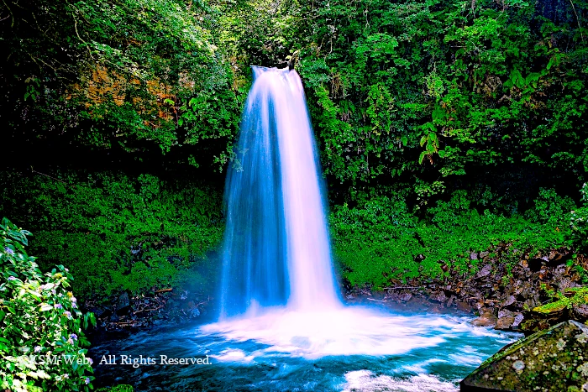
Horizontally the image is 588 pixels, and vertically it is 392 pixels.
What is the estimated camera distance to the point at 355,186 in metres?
11.8

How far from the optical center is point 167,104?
9.20 metres

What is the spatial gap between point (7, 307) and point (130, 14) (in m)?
5.72

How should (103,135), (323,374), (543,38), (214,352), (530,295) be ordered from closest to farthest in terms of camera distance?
1. (323,374)
2. (214,352)
3. (530,295)
4. (103,135)
5. (543,38)

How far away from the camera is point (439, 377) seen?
16.3 ft

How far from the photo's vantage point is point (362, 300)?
9.55m

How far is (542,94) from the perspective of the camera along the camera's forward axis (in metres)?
10.2

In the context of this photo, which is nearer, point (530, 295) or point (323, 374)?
point (323, 374)

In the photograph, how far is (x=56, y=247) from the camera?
8.30m

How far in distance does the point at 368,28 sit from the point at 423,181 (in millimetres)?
5302

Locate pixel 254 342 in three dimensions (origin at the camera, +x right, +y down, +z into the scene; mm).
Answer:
(-773, 2831, 6926)

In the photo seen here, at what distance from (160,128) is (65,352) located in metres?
6.99

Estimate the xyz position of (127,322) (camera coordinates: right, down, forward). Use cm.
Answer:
(-364, 277, 781)

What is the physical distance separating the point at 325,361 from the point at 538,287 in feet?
17.3

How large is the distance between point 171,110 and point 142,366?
615cm

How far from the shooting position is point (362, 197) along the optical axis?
11836 millimetres

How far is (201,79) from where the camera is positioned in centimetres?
817

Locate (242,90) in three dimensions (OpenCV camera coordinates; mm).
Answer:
(-1429, -2927, 9891)

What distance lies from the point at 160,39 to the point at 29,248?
18.0 feet

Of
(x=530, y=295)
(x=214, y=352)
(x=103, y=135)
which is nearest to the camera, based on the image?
(x=214, y=352)

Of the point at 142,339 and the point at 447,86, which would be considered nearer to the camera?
the point at 142,339

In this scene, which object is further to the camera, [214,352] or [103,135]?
[103,135]

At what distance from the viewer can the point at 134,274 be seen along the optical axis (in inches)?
339
